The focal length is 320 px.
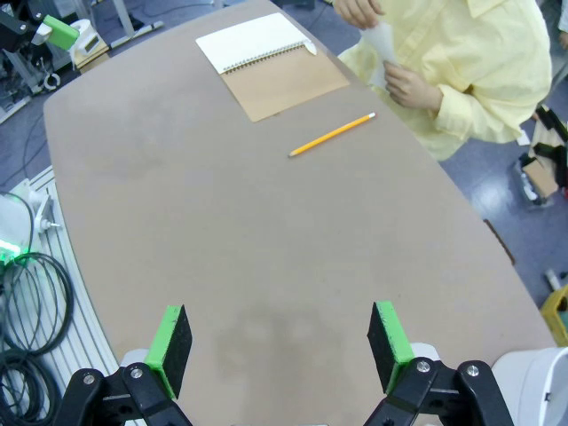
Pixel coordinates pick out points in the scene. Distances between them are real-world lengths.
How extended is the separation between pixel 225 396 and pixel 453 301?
351 mm

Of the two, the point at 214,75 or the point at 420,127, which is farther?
the point at 420,127

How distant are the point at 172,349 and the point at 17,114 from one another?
259.0 centimetres

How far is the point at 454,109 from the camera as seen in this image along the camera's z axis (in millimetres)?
555

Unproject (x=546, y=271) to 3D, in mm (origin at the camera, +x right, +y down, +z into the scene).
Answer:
(1458, 276, 1363)

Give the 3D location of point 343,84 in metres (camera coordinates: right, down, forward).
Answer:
(0.110, -0.259, 0.566)

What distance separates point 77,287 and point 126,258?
0.237 meters

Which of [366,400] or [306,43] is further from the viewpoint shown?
[306,43]

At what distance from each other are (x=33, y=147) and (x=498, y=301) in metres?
2.287

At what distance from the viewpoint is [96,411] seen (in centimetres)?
7.3

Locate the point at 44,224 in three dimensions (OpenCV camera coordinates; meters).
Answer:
(-0.538, 0.007, 0.578)

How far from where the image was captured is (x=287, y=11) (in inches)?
75.26

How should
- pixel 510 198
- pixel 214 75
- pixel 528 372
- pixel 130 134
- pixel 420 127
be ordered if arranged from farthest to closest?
pixel 510 198 > pixel 420 127 > pixel 214 75 > pixel 130 134 > pixel 528 372

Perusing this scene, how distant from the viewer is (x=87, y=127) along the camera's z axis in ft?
1.722

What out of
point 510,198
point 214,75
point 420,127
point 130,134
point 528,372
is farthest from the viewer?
point 510,198

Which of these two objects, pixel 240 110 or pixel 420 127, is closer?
pixel 240 110

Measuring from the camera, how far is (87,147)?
50.8cm

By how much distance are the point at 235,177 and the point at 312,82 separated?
0.800 ft

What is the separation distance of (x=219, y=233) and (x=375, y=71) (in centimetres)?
54.1

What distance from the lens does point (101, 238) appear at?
449 mm

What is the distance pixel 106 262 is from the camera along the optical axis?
0.436 metres

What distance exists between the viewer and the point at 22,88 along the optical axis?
1.619 meters

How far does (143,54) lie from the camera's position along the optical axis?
59.7 centimetres
